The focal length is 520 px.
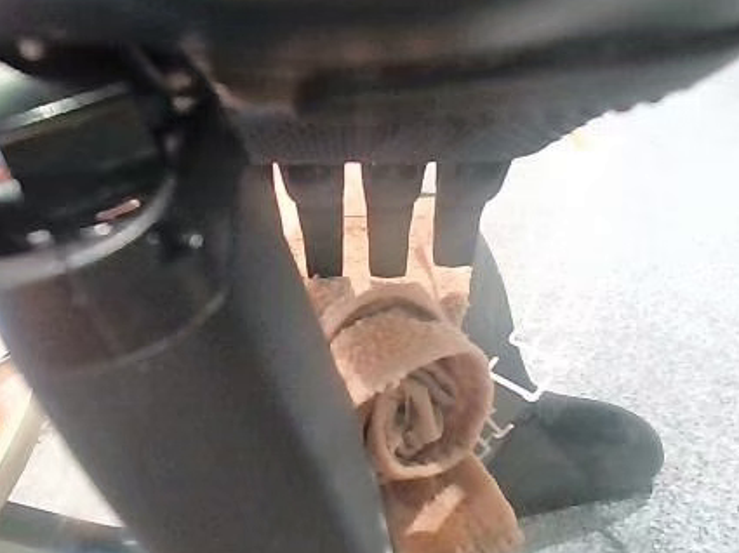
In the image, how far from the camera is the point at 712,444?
481 millimetres

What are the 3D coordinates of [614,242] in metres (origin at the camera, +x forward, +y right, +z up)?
(0.650, 0.292, 0.040)

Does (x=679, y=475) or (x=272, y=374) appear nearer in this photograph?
(x=272, y=374)

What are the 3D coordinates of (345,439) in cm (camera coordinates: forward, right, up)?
(8.6, -0.4, -2.7)

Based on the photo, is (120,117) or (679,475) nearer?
(120,117)

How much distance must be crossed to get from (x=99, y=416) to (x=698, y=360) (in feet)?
1.92

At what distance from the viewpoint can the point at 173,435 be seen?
0.07 metres

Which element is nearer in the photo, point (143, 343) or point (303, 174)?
point (143, 343)

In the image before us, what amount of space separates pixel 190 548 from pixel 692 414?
21.44 inches

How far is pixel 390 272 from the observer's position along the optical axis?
0.393 feet

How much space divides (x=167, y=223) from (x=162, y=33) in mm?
18

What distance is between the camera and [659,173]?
2.205ft

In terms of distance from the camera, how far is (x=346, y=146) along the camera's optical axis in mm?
68

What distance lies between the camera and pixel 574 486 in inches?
18.63

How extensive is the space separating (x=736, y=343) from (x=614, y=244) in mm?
178

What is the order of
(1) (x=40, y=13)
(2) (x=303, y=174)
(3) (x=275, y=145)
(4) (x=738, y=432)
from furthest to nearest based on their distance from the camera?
1. (4) (x=738, y=432)
2. (2) (x=303, y=174)
3. (3) (x=275, y=145)
4. (1) (x=40, y=13)

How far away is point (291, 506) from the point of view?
0.08 meters

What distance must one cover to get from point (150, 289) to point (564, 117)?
0.164ft

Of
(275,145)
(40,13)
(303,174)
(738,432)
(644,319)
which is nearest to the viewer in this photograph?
(40,13)

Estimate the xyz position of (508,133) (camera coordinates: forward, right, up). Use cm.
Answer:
(6.7, 1.7, 1.8)

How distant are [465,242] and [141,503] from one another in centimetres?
8.2

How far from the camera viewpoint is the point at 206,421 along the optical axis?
65 mm

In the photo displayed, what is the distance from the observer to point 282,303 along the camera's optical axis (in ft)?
0.22
